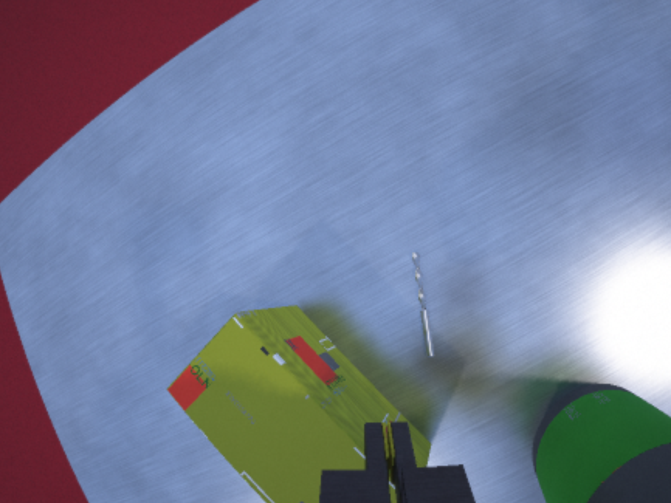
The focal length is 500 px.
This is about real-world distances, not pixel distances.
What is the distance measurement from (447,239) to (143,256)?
6.72 inches

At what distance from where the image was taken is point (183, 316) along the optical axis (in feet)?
0.874

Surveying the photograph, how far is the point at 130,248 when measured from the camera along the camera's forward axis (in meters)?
0.278

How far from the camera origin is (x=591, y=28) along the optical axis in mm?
222

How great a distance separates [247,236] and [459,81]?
13.6 centimetres

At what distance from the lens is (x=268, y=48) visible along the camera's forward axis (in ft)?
0.869

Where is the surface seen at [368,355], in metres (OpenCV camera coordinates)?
(0.016, 0.051, 0.240)

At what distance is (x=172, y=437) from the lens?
0.264 m

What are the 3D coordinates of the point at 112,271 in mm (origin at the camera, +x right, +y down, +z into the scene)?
(-135, 12, 281)

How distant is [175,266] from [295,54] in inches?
5.34

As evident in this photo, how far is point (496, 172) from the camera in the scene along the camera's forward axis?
231mm

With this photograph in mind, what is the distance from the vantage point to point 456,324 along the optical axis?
0.757ft

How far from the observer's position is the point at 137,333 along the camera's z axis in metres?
0.274

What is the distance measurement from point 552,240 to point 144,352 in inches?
9.02
